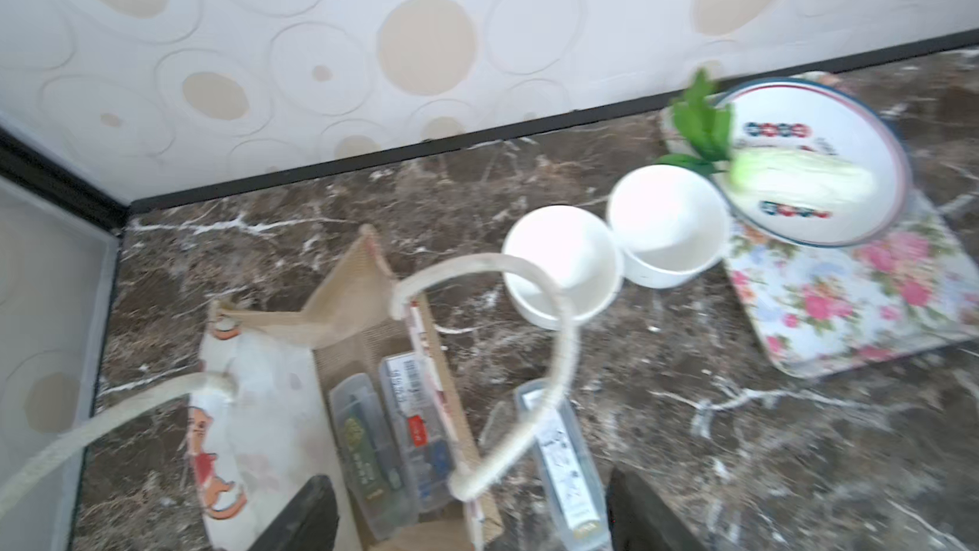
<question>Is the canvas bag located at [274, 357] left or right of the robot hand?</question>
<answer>Left.</answer>
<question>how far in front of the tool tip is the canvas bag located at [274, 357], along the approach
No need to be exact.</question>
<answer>~196 mm.</answer>
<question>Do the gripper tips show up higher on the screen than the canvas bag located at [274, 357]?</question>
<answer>No.</answer>
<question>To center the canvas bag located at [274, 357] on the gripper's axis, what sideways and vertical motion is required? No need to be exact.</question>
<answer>Left 160 mm, down 114 mm.</answer>
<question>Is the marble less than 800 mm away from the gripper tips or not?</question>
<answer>Yes.</answer>
